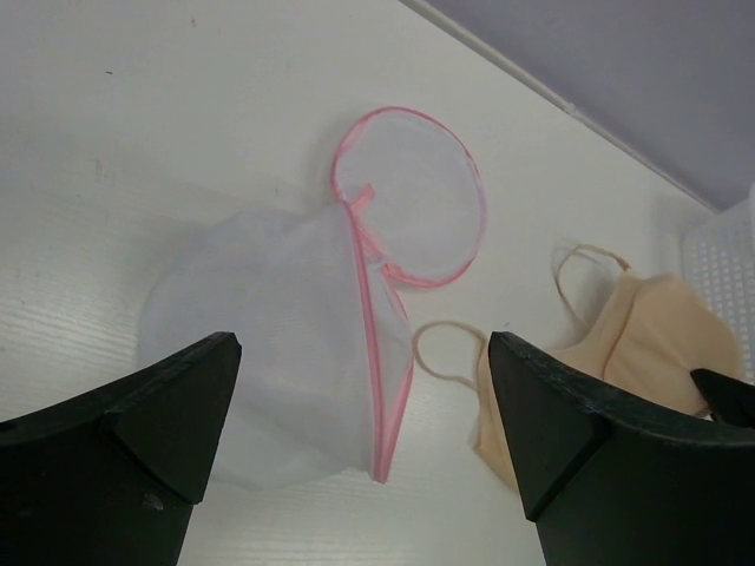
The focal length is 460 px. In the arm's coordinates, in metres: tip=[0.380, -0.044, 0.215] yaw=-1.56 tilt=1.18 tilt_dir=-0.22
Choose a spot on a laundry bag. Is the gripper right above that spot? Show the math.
Laundry bag: at (302, 289)
Going straight down, the gripper lands at: (263, 365)
Offset right in the image ≈ 0.020 m
Offset up in the image ≈ 0.046 m
Image right, in the arm's axes = (cos(yaw), sin(yaw)) = (cos(-1.56), sin(-1.56)) = (0.011, -1.000)
Image up, in the arm's axes = (-sin(yaw), cos(yaw)) = (1.000, 0.011)
Move = offset right × image right + offset up × image up = 0.020 × (0.011, -1.000) + 0.046 × (1.000, 0.011) = (0.046, -0.019) m
New position = tip + move = (0.380, -0.044) + (0.046, -0.019) = (0.426, -0.063) m
Length of the move = √(0.046² + (-0.019)²) = 0.050 m
Lined up (within 0.02 m)? 0.050 ≥ 0.02, so no
